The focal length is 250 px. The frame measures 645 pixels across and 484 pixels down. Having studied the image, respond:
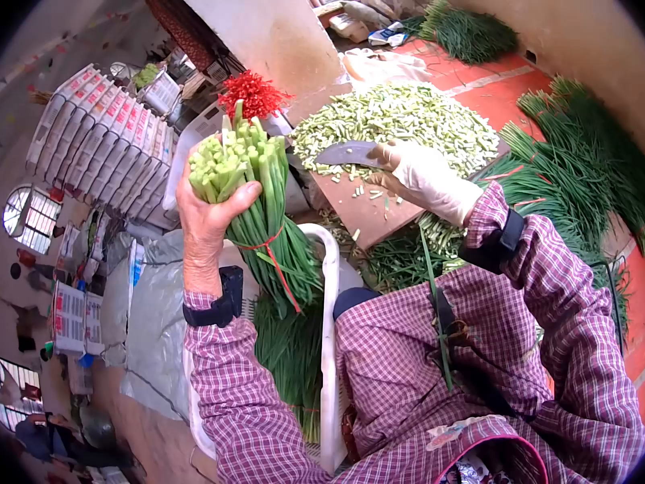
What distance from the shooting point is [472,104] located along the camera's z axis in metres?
0.878

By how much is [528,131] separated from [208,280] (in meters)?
1.225

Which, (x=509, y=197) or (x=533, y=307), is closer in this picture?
(x=533, y=307)

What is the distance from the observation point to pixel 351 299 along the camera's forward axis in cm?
46.0

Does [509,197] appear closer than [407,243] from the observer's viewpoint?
Yes

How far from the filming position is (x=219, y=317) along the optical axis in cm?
26.4

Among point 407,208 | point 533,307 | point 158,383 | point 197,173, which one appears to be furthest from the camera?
point 158,383

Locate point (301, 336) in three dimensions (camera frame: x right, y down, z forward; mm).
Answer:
(-71, 314, 778)

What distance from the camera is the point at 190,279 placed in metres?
0.246

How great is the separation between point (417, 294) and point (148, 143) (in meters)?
1.508

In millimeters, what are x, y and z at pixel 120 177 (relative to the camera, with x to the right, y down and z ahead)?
(-1111, -359, 986)

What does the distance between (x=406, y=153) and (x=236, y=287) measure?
11.21 inches

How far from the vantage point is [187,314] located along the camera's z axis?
0.808 ft

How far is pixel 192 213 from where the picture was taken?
0.228m

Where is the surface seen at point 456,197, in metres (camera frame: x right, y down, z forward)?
(0.150, -0.051, 0.246)

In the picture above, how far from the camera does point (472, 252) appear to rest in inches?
10.77

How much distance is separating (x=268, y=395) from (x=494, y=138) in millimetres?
654

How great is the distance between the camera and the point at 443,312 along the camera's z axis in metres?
0.436

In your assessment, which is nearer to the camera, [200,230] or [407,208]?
[200,230]

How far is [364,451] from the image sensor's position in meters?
0.365

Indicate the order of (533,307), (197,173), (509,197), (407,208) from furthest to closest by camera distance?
1. (509,197)
2. (407,208)
3. (533,307)
4. (197,173)

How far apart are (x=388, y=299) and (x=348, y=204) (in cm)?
20.4

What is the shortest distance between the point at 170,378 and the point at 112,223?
1.411 metres
